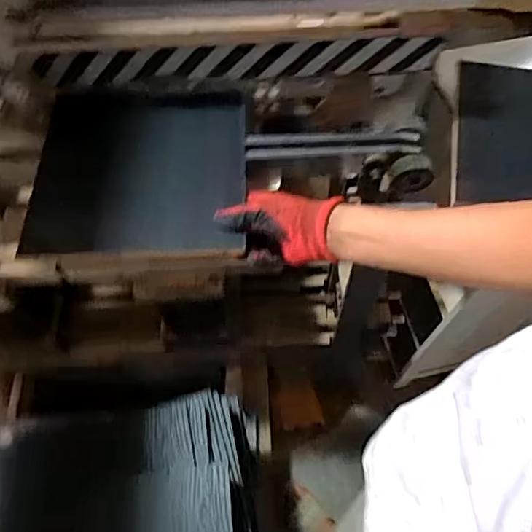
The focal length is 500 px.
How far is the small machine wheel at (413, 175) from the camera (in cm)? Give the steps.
Edge pixels: (387, 173), (434, 173)
Actual size ~ 6.5 cm
Size in pixels = 434 - 387 = 47 px
Distance from the camera = focal length * actual size / size in pixels = 500 * 6.5 / 47 = 69.1 cm
